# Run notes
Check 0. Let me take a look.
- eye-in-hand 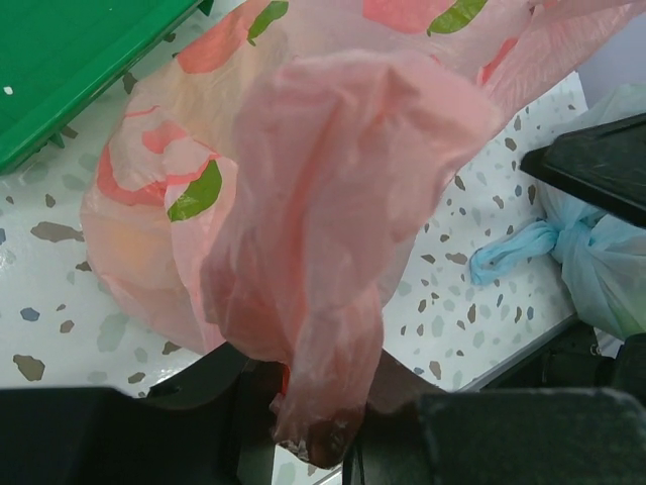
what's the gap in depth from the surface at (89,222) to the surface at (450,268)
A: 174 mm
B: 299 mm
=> A
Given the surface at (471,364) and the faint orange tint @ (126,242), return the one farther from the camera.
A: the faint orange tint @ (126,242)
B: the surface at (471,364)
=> B
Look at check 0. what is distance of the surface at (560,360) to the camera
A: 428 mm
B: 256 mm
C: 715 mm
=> A
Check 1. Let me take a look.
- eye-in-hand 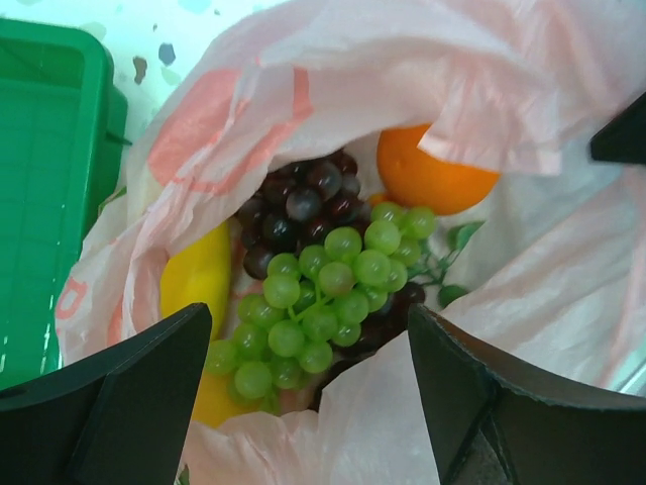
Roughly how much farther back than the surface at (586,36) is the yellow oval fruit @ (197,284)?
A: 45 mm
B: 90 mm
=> A
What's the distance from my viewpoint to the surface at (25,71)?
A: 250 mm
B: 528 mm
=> A
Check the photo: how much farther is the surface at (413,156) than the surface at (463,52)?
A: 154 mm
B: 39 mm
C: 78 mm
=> C
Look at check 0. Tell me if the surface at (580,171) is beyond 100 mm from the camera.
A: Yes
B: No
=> A
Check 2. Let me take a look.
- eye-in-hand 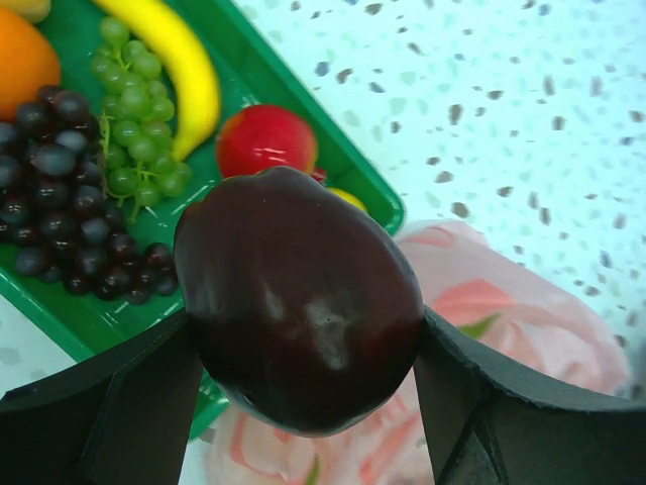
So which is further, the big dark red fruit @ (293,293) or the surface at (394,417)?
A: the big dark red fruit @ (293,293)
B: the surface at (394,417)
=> B
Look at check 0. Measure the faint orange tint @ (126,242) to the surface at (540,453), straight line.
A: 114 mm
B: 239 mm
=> B
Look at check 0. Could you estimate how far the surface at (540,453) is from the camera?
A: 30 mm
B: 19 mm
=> A
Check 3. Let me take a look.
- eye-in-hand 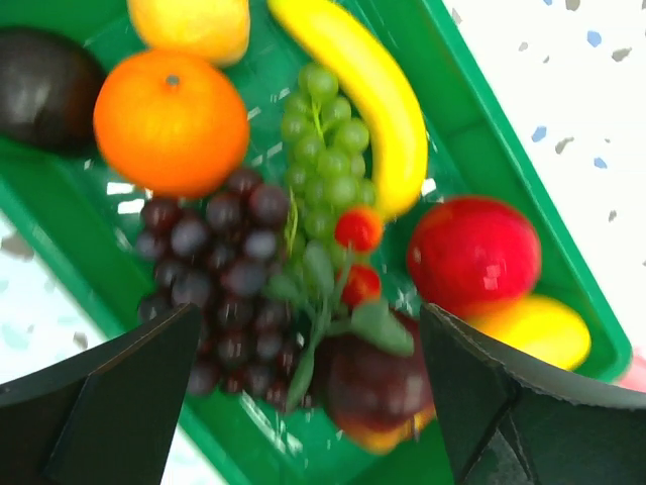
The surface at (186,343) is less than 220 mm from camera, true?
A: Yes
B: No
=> A
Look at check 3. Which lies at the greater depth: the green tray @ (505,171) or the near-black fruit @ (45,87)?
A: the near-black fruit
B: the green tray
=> B
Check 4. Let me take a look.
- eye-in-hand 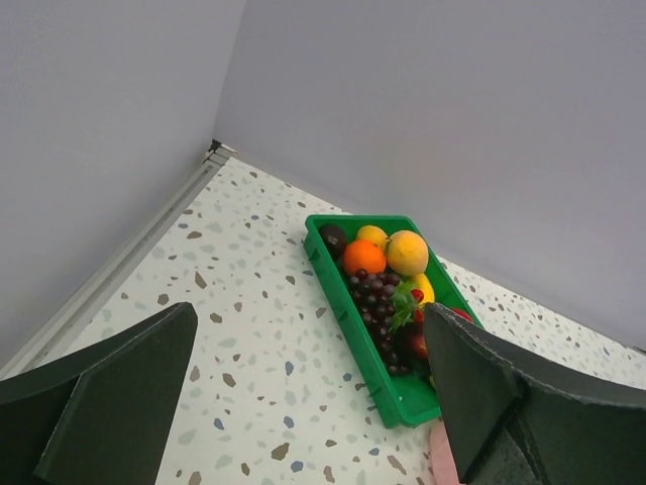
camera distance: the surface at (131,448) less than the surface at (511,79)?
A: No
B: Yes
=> B
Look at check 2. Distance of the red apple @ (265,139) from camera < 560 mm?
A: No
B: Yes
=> B
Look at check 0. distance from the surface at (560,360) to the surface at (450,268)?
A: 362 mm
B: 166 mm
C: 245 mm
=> B
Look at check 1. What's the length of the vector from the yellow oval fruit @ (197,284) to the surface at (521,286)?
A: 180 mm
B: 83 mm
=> A
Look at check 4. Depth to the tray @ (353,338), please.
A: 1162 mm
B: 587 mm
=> B
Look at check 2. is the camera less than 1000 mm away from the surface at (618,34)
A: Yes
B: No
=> A
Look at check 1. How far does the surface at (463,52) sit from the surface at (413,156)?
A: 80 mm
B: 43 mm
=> A
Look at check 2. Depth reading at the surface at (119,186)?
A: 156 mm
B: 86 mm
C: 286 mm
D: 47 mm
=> C
